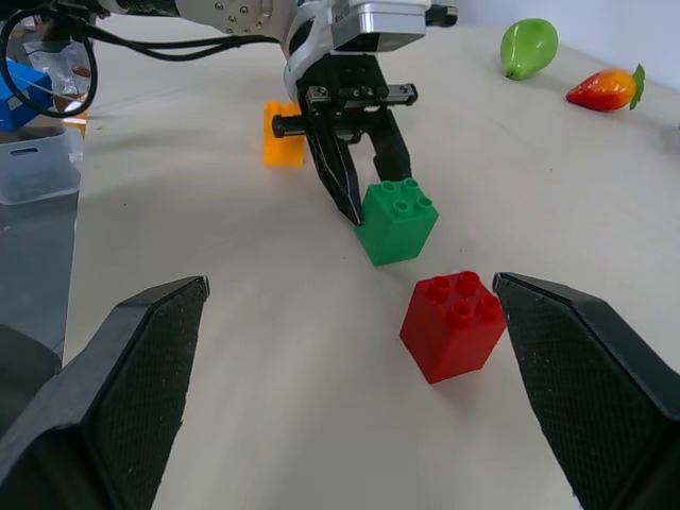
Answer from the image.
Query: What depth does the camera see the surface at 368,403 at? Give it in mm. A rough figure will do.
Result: 183 millimeters
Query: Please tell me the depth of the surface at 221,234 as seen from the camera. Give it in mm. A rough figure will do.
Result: 261 millimeters
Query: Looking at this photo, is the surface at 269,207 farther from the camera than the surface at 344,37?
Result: yes
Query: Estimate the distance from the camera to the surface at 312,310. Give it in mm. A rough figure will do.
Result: 220 millimeters
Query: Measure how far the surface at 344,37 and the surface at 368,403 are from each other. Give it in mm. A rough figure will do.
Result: 190 millimeters
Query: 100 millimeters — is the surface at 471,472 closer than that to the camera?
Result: no
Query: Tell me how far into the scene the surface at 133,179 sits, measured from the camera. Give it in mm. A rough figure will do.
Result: 299 millimeters
